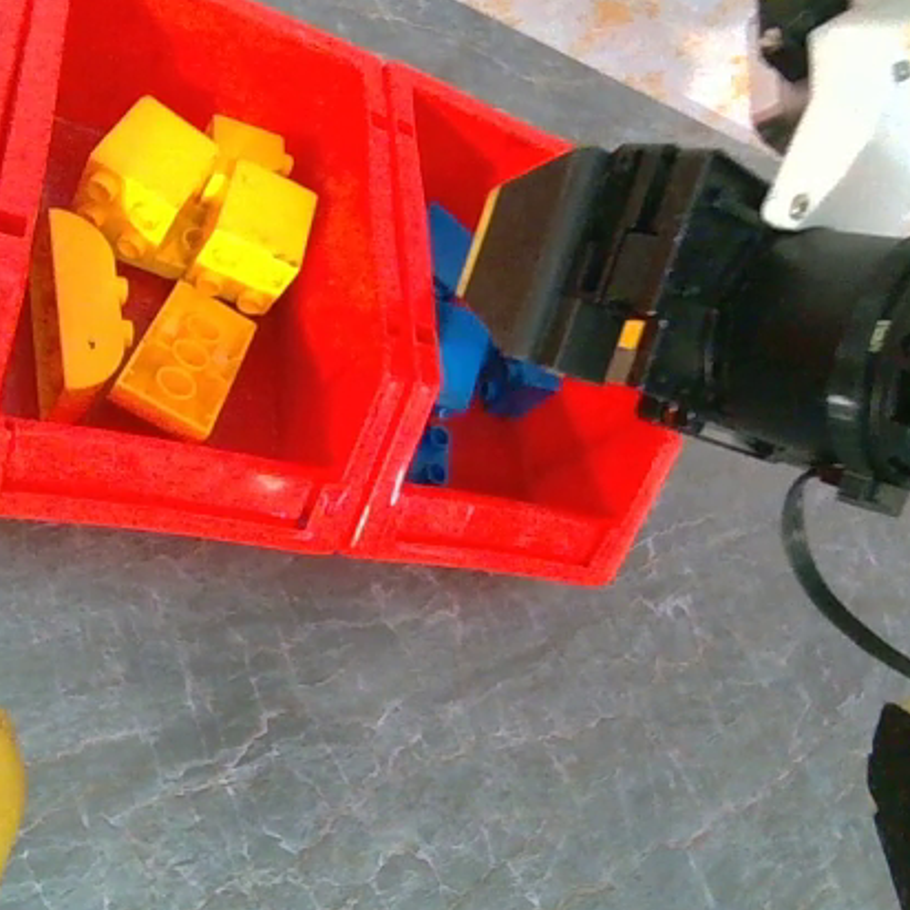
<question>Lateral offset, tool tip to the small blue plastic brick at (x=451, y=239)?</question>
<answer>Right: 0.4 cm.</answer>
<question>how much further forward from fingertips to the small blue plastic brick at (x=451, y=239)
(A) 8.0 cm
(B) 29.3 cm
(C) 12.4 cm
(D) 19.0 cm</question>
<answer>B</answer>
